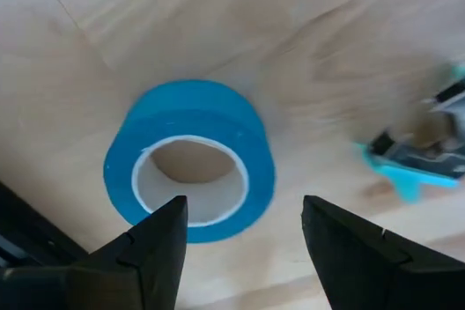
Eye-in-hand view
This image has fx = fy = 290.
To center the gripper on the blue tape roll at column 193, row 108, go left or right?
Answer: Left.
